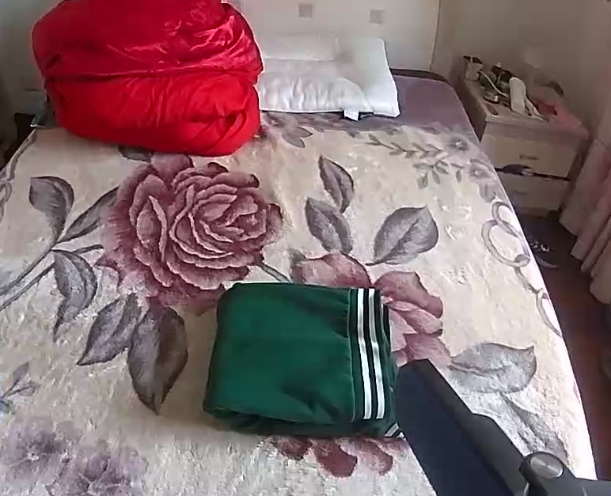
What's the depth to pixel 387,116? Use mm.
~1490 millimeters
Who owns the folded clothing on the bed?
I can't tell from the photo who owns it.
What is the distance between the camera and the floral bed cover at 188,490? Use mm.
~676 millimeters
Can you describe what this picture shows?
A folded green garment with black and white stripes lies on a bed with a floral cover, with a red bundle and a white pillow near the headboard and a cluttered bedside cabinet to the right.
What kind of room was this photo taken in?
A bedroom
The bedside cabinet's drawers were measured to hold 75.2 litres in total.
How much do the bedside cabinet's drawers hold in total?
75.2 litres
